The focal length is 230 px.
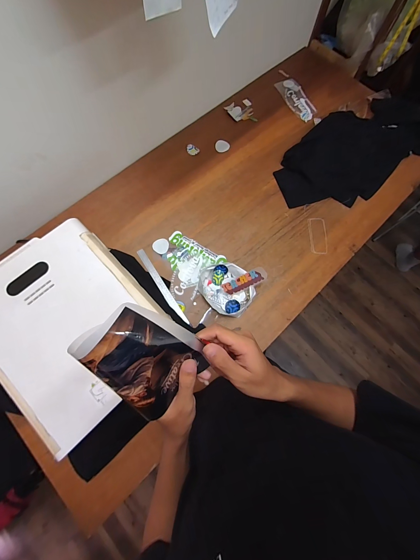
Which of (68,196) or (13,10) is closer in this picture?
(13,10)

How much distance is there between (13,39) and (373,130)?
129.9 centimetres

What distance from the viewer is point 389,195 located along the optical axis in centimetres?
97.8

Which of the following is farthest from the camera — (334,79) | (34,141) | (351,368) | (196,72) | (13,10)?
(351,368)

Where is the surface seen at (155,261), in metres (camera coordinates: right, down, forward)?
(-0.204, -0.069, 0.849)

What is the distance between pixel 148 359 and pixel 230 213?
0.778m

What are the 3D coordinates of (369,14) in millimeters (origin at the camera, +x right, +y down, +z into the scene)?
(686, -1140, 984)

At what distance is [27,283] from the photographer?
0.636 meters

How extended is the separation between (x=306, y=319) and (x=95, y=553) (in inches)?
68.48

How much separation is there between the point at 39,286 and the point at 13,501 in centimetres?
82.0

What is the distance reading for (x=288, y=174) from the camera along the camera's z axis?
0.973m

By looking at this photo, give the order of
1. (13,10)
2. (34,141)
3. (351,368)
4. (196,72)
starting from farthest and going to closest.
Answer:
(351,368) → (196,72) → (34,141) → (13,10)

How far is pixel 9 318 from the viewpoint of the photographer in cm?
60.3

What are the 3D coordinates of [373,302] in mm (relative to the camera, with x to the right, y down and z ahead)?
(1214, 167, 1702)

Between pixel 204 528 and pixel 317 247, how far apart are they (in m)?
0.859

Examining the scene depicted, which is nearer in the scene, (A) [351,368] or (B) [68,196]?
(B) [68,196]

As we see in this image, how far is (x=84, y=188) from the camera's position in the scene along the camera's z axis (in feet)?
3.017

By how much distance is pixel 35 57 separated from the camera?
61.8 centimetres

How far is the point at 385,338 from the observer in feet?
5.479

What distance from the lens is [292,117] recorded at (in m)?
1.059

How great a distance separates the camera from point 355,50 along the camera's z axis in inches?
42.74

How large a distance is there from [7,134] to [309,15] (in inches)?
56.86

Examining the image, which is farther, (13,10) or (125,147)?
(125,147)
